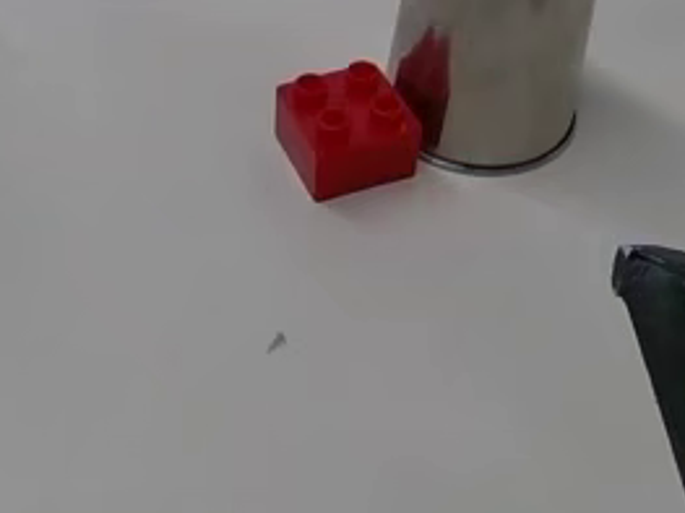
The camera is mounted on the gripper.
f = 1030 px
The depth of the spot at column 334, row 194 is 28.1 centimeters.
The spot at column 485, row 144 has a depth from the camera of 28.5 centimeters.
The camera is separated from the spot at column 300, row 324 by 25.4 centimeters.
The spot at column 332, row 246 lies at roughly 27.1 centimeters from the camera.
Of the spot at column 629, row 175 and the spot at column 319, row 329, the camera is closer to the spot at column 319, row 329.
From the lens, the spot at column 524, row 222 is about 28.1 centimeters away.
